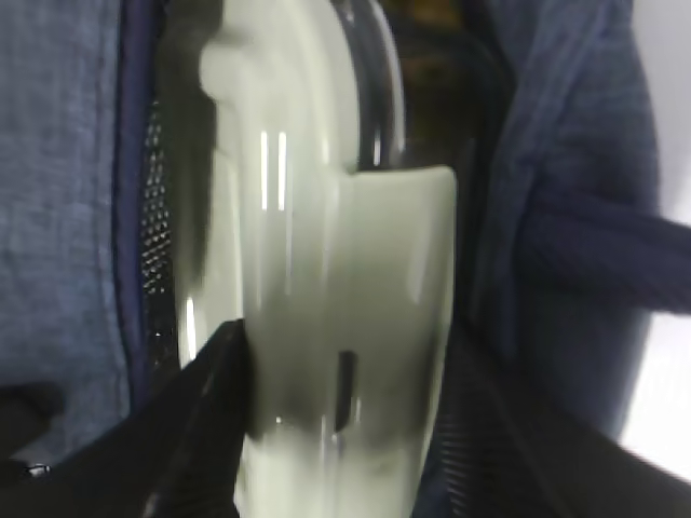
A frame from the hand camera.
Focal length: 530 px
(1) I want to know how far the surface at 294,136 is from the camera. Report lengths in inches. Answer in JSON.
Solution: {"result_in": 3.7}
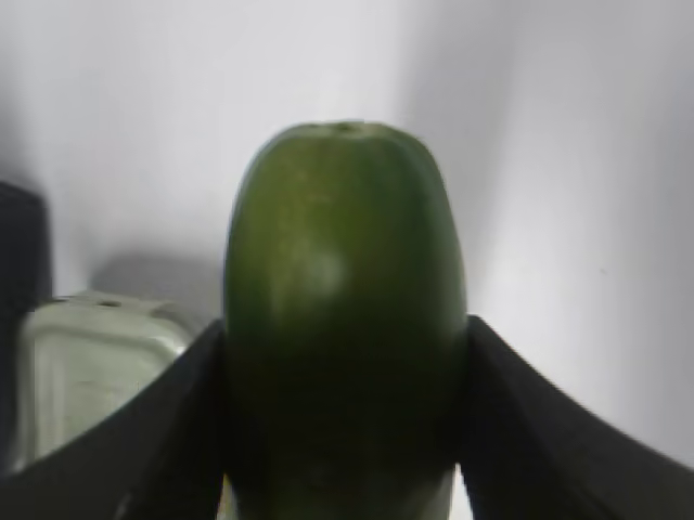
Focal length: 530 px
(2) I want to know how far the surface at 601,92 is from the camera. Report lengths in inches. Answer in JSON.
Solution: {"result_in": 9.3}
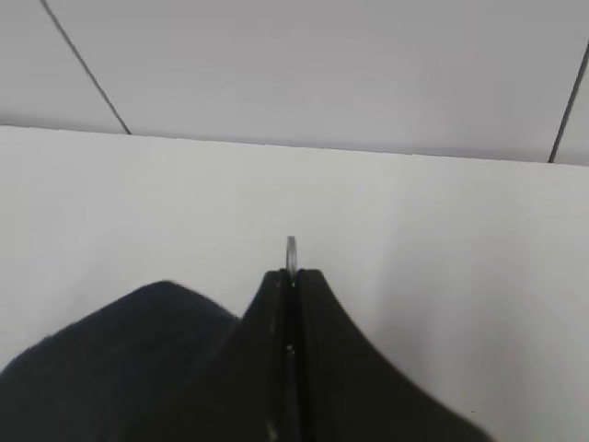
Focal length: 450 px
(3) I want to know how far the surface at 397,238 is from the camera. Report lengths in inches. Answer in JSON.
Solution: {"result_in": 14.8}
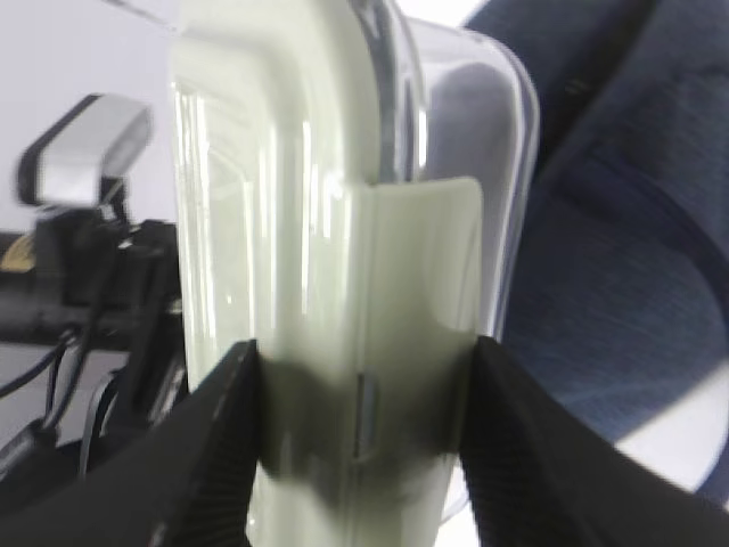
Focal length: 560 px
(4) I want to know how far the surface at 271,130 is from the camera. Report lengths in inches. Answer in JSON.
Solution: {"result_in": 4.0}
